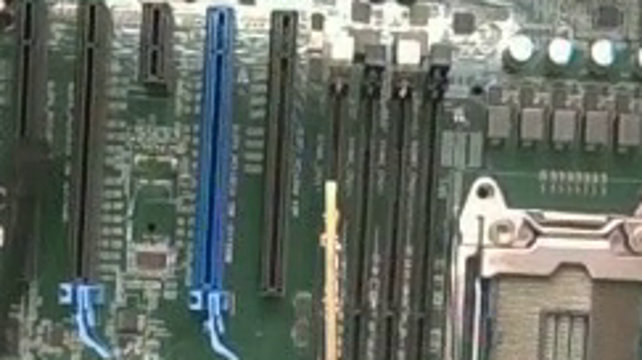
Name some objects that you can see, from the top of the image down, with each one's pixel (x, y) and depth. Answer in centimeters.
black memory slot: [93, 17], 33.0 cm
black memory slot: [157, 19], 33.1 cm
black memory slot: [284, 25], 33.1 cm

